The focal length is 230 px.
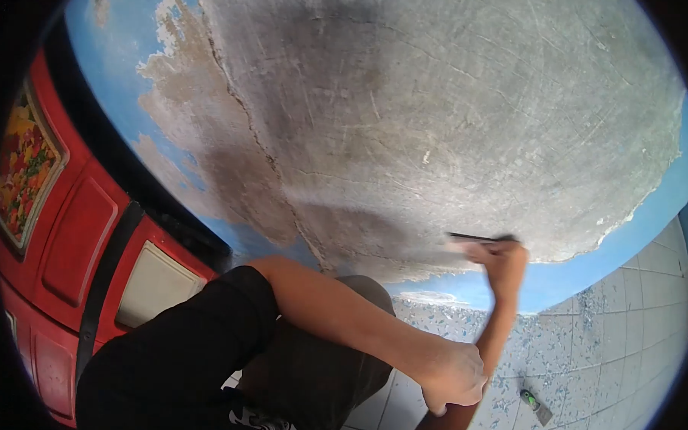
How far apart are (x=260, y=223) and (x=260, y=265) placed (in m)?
0.24

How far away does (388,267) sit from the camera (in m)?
0.48

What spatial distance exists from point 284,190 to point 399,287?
1.310 ft

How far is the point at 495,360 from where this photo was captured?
0.22m

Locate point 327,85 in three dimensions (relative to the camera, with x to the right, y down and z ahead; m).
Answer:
(-0.015, -0.109, 0.175)

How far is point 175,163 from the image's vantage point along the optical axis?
363mm

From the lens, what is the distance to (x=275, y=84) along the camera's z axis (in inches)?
7.27

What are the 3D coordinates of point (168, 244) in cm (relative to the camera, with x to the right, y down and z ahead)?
(-48.6, 7.6, 50.7)

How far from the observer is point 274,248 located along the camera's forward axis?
58.3cm

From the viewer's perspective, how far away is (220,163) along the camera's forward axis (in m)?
0.32

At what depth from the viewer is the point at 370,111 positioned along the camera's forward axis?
7.31 inches

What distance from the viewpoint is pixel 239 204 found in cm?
42.8

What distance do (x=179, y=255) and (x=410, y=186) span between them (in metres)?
0.61

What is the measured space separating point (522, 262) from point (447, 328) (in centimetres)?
39.8

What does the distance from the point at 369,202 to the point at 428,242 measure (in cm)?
12.1

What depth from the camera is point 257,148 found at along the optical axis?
0.27m

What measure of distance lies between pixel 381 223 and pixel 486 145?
7.70 inches

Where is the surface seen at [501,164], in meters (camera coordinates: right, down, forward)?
(0.148, -0.049, 0.180)
